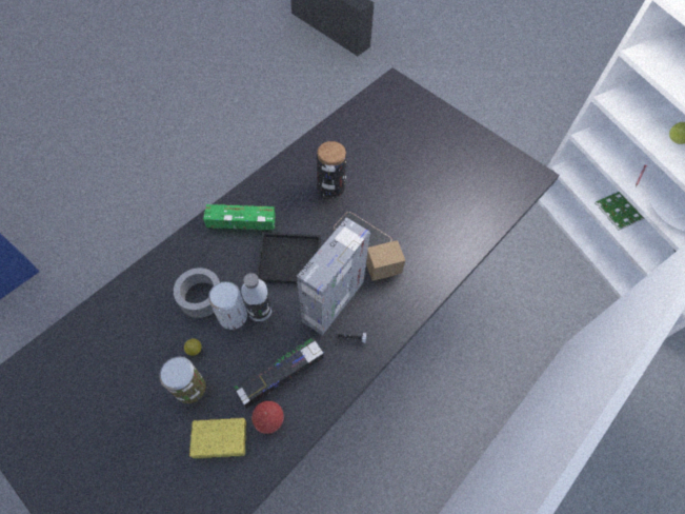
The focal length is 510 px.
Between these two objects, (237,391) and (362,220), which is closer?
(237,391)

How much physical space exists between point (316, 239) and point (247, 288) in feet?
0.94

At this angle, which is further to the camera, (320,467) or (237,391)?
(320,467)

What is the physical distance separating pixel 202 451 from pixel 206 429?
0.04 m

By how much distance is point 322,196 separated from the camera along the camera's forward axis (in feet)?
4.46

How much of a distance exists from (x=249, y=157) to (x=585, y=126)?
4.658 feet

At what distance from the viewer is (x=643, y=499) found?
1690 mm

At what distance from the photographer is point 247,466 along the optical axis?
1.03 meters

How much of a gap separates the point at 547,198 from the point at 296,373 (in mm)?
1616

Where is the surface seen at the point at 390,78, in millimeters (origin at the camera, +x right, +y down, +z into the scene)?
(151, -559, 1584)

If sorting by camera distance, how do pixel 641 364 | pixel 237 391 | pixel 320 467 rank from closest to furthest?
pixel 641 364, pixel 237 391, pixel 320 467

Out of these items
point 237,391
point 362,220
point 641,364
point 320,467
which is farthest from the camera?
point 320,467

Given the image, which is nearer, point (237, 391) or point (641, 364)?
point (641, 364)

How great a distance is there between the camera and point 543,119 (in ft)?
8.24

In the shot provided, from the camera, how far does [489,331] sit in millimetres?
1963

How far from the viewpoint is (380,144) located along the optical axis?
1.45 metres

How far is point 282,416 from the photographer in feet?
3.43

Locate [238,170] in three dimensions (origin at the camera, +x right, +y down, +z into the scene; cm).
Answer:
(-47.4, -39.5, 230.7)

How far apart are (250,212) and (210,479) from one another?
616 millimetres

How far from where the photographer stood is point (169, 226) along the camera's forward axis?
84.69 inches

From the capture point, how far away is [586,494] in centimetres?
169.3

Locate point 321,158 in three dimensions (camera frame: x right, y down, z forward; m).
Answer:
(-0.051, -0.240, 1.233)

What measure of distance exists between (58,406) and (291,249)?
0.61 m
